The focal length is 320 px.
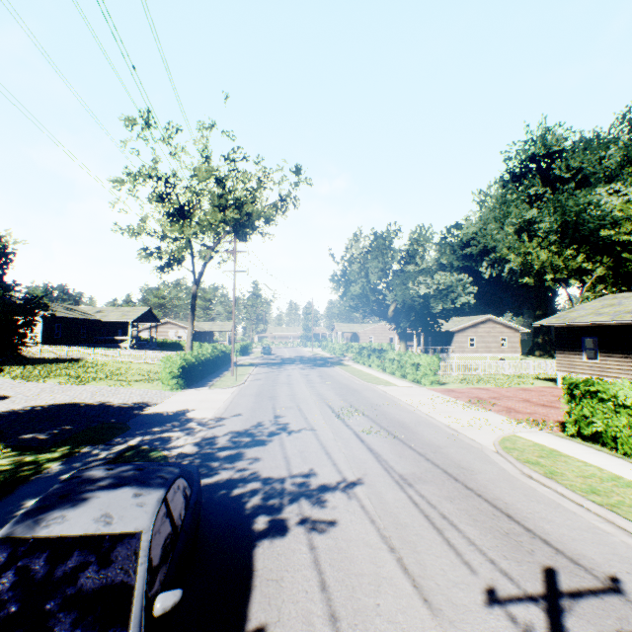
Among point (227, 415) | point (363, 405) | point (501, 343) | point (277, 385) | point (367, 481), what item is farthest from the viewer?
point (501, 343)

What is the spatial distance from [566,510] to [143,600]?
7.73 metres

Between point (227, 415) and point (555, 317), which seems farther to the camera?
point (555, 317)

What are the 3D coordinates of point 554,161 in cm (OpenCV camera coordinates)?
(4097, -2655, 5428)

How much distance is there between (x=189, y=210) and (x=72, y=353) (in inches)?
846

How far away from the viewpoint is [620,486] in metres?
7.25

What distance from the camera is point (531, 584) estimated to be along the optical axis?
14.7 feet

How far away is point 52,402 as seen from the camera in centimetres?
1459

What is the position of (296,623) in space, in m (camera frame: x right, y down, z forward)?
(-0.24, 3.75, 3.86)

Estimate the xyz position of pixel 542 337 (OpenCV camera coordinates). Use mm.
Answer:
(40857, 3828, 56969)

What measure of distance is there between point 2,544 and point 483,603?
551cm

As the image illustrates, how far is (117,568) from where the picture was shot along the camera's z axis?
9.44ft

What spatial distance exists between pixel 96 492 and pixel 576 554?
23.5 feet

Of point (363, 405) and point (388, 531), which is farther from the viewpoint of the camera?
point (363, 405)

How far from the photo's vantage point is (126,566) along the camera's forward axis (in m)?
2.91

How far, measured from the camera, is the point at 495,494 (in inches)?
279

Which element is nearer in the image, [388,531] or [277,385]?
[388,531]

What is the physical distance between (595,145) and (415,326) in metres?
48.7

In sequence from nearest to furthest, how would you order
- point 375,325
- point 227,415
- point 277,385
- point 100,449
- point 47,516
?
1. point 47,516
2. point 100,449
3. point 227,415
4. point 277,385
5. point 375,325

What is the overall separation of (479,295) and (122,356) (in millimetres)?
66044

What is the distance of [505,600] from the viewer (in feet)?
13.8

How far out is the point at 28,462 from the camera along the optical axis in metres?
8.45

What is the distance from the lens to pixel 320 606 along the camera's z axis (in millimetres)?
4098
